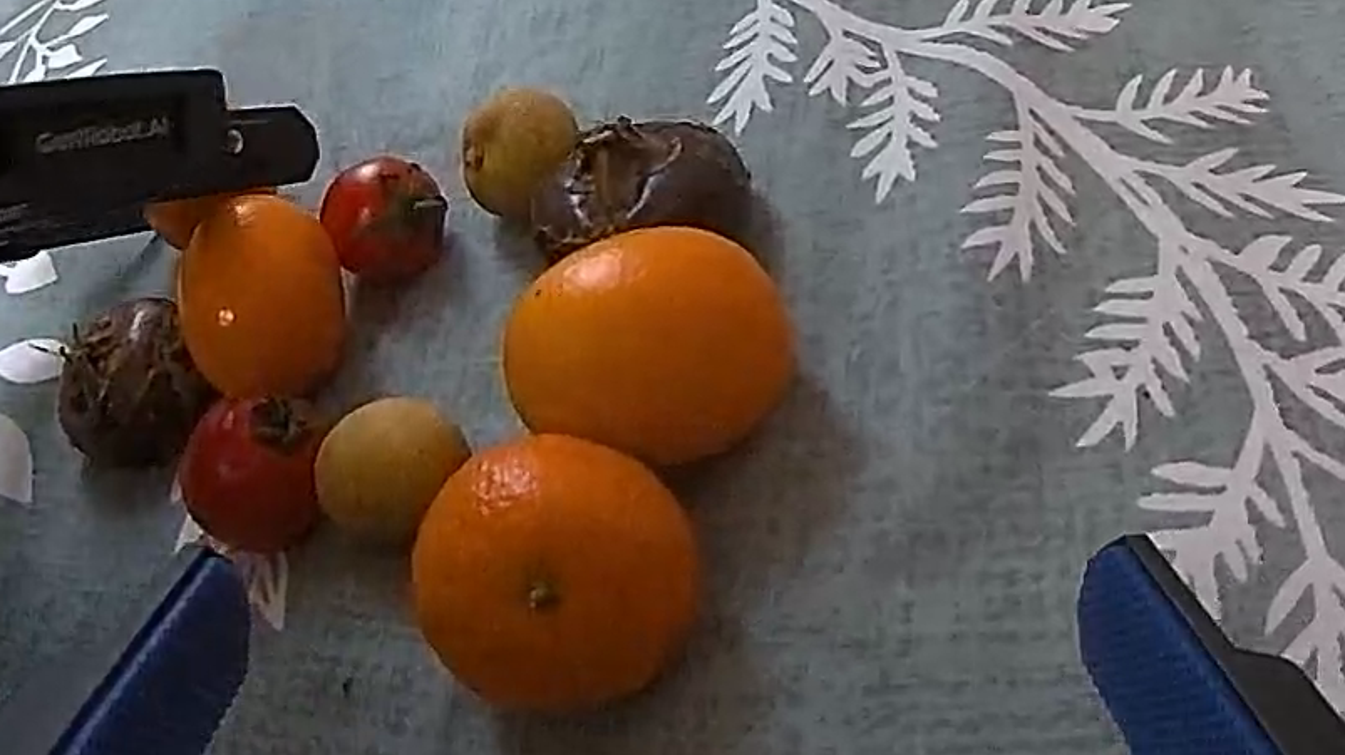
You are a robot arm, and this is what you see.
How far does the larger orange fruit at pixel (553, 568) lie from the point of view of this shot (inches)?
4.9 inches
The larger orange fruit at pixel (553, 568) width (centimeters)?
3.8 centimeters
